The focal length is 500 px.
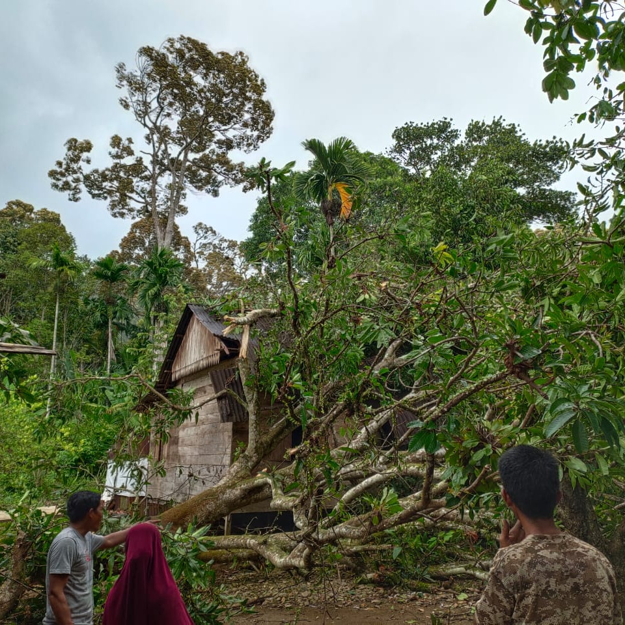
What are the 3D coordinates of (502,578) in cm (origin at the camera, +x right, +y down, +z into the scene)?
(65, 91, 172)

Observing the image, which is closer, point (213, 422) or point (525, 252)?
point (525, 252)

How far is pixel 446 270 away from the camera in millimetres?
3559

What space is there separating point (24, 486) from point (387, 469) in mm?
8032

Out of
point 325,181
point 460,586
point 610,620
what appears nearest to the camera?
point 610,620

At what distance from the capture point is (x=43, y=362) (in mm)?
23594

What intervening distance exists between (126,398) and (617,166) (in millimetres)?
5663

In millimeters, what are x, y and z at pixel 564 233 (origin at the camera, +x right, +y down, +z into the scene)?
(2145, -674, 4277)

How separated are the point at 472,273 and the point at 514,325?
0.59 metres

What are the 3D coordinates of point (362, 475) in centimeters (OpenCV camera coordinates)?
(60, 197, 606)

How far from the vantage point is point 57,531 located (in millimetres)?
4273

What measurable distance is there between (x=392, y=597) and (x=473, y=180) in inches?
454

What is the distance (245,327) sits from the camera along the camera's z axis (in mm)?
6148

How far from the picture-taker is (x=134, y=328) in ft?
93.2

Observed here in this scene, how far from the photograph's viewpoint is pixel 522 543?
1735 millimetres

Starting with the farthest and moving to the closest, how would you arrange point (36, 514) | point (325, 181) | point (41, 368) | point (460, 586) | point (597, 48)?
point (41, 368), point (325, 181), point (460, 586), point (36, 514), point (597, 48)

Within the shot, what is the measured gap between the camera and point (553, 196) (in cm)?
1908

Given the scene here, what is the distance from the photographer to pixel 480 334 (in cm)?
303

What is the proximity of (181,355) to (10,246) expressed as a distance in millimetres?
20973

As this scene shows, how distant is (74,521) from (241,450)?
414 cm

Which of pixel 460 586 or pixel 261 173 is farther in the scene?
pixel 460 586

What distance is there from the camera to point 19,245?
91.7 ft

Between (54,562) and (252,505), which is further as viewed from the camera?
(252,505)
